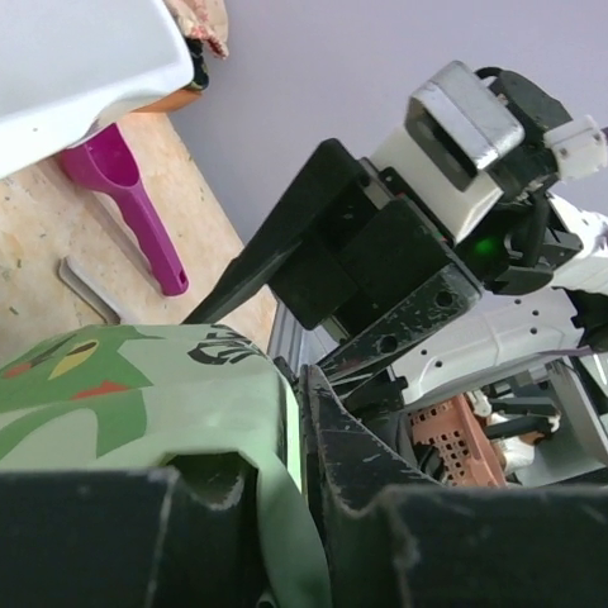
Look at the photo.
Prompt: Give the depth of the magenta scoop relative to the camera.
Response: 18.4 in

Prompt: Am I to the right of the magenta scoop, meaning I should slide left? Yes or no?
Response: yes

